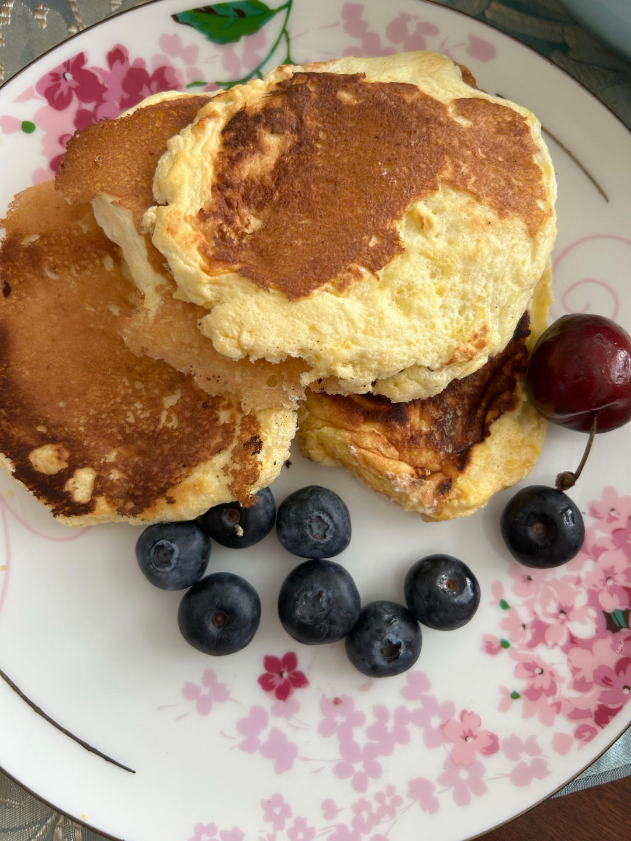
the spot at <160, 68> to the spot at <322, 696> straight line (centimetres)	14.5
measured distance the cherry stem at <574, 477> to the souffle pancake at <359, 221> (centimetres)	7.6
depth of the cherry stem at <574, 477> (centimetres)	18.8
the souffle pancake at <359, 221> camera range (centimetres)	15.3
